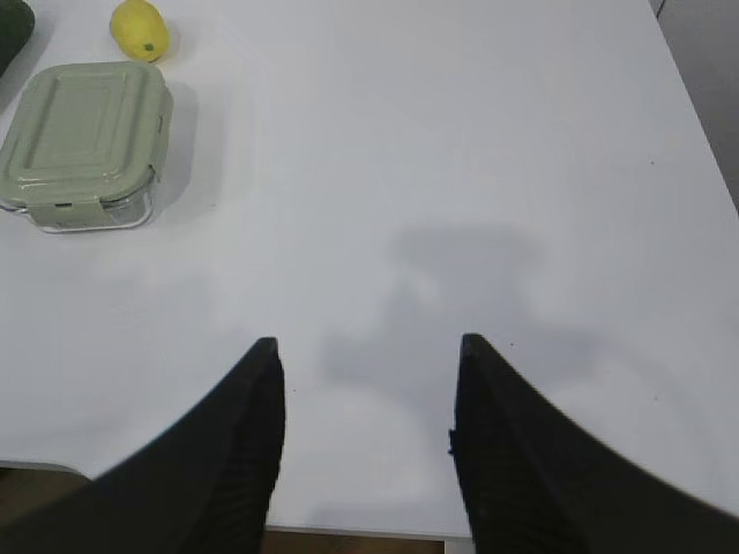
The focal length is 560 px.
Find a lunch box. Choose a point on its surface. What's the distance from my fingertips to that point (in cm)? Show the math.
Where the fingertips would meet: at (366, 375), depth ≈ 12.1 cm
Lunch box: at (84, 143), depth ≈ 37.3 cm
Forward = object depth - fingertip depth = 37.3 - 12.1 = 25.2 cm
Right of the fingertips ≈ -18.6 cm
Down from the fingertips ≈ -9.9 cm
Total distance = √(forward² + right² + down²) = √(25.2² + (-18.6)² + (-9.9)²) = 32.8 cm
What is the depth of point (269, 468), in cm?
10.6
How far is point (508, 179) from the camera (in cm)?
45.1
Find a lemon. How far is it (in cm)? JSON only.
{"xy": [140, 28], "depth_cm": 50.4}
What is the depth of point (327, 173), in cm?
45.0
